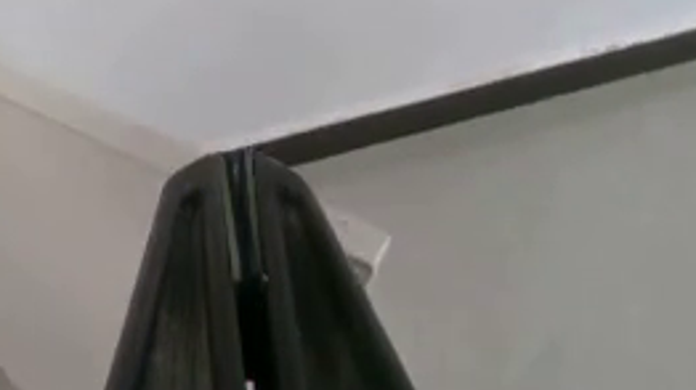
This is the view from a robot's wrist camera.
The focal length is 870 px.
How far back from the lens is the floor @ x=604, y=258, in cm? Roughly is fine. 122 centimetres.
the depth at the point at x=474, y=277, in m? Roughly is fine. 1.18 metres.
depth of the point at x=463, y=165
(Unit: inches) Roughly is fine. 49 inches.
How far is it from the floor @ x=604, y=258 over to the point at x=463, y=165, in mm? 215 millimetres.
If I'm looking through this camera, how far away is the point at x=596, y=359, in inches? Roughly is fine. 46 inches.
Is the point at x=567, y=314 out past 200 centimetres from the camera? Nope.
